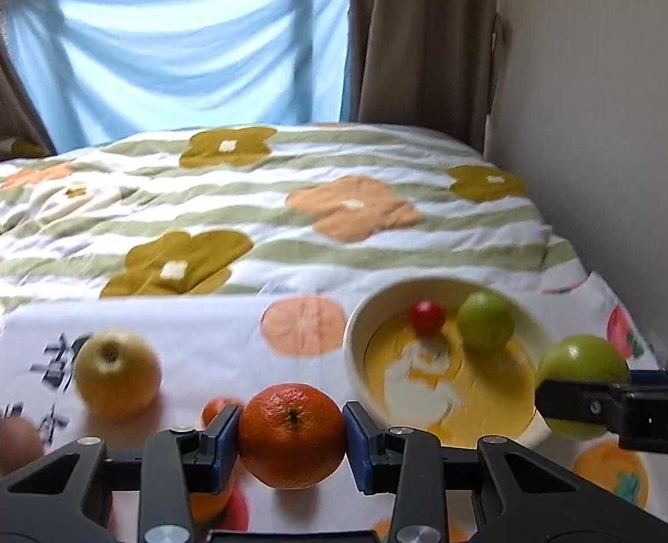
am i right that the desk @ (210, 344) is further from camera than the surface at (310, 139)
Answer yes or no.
no
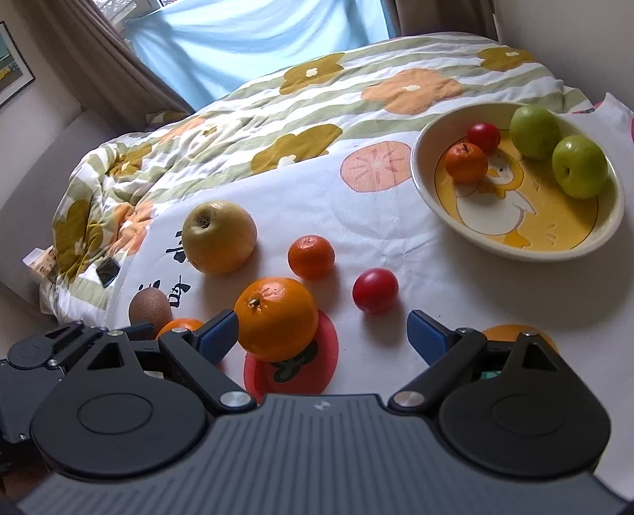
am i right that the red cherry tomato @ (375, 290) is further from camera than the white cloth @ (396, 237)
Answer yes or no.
no
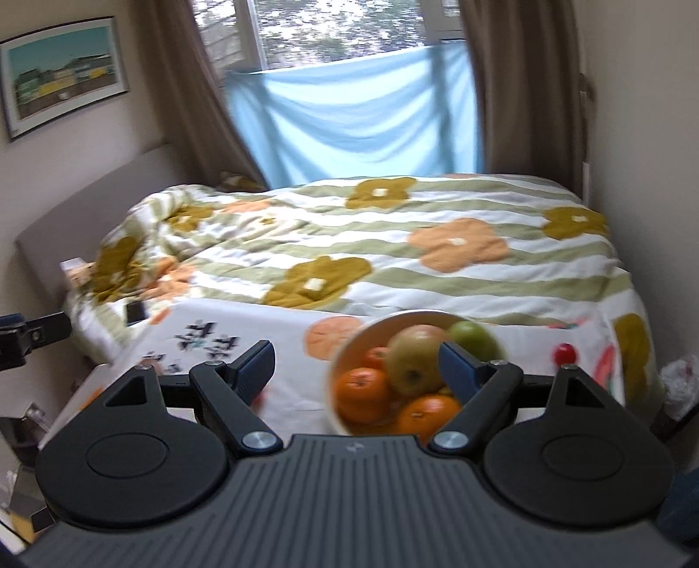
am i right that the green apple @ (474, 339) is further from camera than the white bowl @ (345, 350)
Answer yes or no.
no
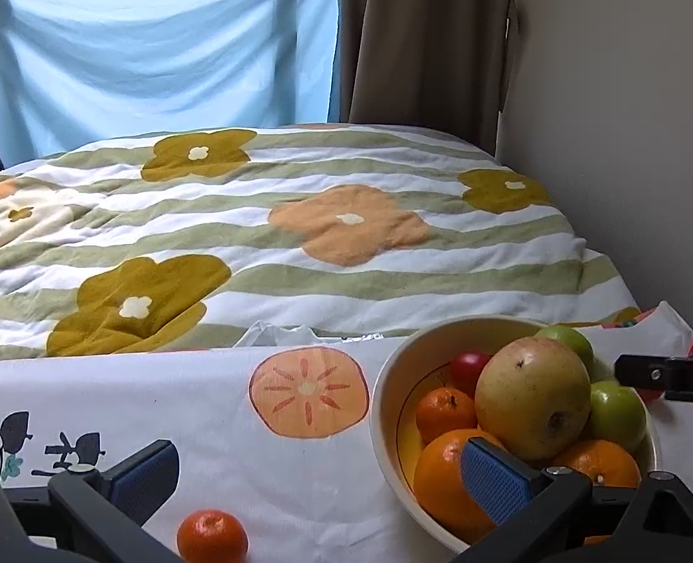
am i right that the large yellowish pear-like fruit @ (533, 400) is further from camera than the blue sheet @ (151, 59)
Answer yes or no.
no
